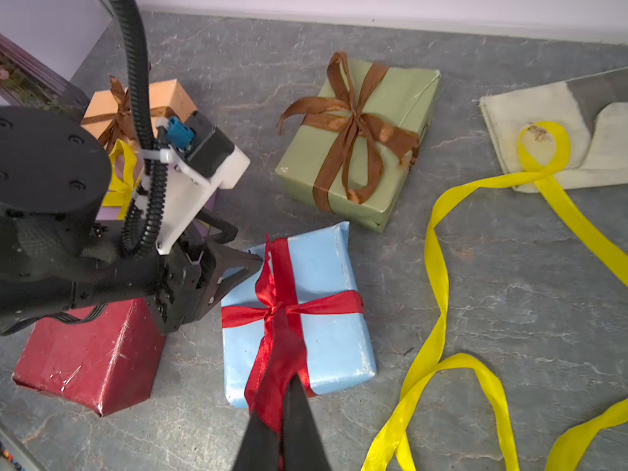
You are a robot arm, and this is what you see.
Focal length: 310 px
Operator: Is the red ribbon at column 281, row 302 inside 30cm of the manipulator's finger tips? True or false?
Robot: True
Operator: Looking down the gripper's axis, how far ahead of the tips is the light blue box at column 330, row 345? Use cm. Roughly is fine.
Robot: The light blue box at column 330, row 345: 13cm.
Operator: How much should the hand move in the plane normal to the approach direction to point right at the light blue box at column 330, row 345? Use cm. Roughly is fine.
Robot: Move the gripper 4cm right and 12cm down.
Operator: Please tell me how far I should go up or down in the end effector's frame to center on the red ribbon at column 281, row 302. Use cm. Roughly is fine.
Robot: It's 10cm down in the gripper's frame.
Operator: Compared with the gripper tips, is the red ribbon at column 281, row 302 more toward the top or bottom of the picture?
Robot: The red ribbon at column 281, row 302 is closer to the top edge than the gripper tips.
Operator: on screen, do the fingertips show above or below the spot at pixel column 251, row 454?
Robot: In the picture, the fingertips are above the spot at pixel column 251, row 454.
